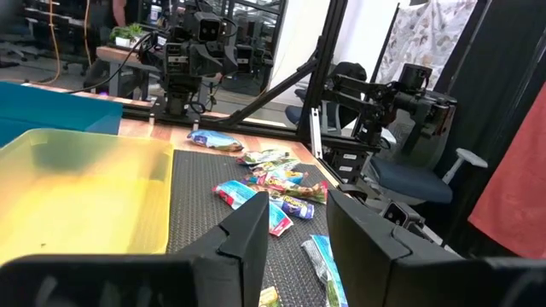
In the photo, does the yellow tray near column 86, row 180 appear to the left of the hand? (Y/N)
Y

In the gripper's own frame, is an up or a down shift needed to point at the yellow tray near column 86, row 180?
down

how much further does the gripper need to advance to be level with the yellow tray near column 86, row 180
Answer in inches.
10.7in

